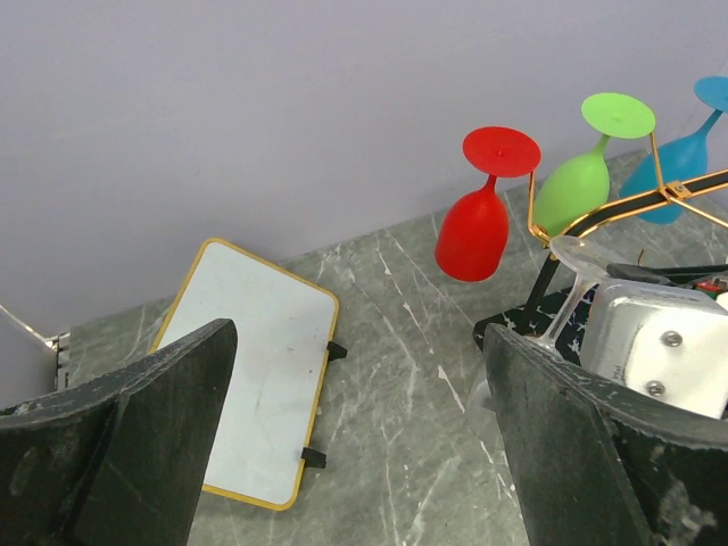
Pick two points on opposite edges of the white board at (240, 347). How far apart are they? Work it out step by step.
True size ≈ 29.7 cm
Opposite edges: (209, 491), (260, 259)
Size in pixels = √((260 - 209)² + (491 - 259)²) = 238 px
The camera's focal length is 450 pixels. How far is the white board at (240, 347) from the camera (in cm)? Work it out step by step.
Distance = focal length × true size / size in pixels = 450 × 29.7 / 238 = 56.2 cm
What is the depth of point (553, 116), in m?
0.733
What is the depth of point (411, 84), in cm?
59.2
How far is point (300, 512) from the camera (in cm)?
51.9
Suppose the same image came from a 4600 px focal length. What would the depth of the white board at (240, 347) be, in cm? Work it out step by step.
Distance = focal length × true size / size in pixels = 4600 × 29.7 / 238 = 574.0 cm
